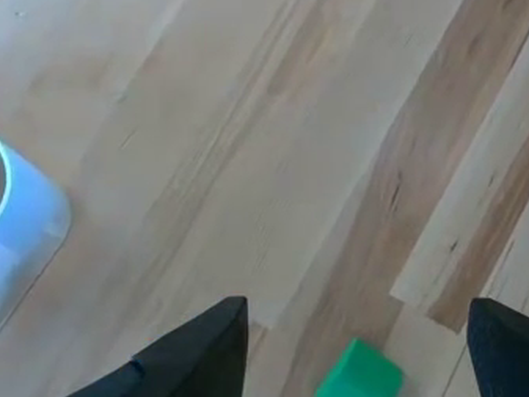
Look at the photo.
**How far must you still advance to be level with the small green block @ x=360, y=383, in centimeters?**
12 cm.

